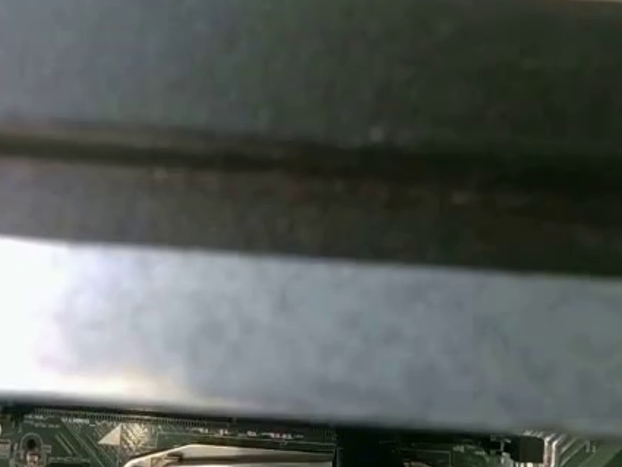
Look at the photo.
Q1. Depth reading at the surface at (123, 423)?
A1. 6.7 inches

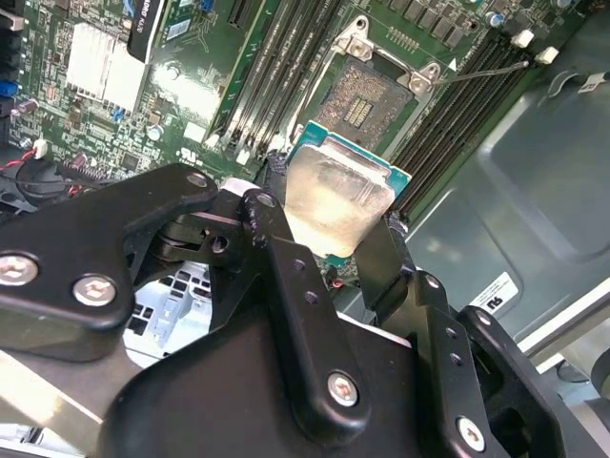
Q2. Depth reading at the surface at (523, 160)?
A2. 9.2 inches

